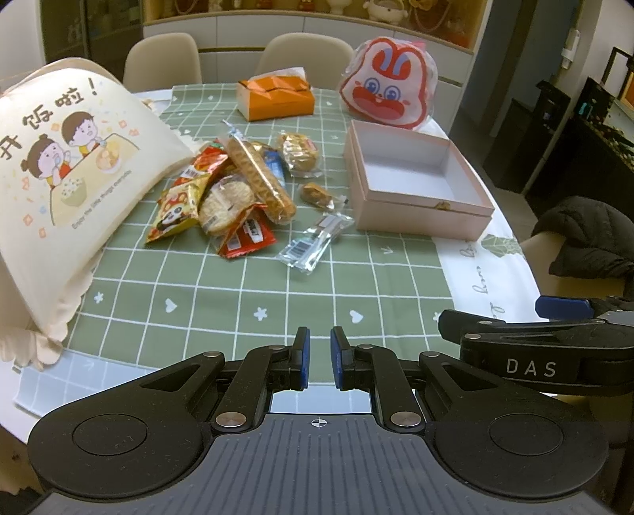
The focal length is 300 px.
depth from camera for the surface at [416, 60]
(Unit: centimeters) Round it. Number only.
49
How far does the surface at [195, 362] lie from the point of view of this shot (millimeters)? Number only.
85
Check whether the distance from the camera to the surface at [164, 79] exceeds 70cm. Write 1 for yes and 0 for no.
1
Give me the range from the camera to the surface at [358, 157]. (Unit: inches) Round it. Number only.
16
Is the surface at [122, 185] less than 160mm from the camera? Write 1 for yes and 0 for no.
0
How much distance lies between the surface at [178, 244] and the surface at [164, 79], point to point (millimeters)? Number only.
1217
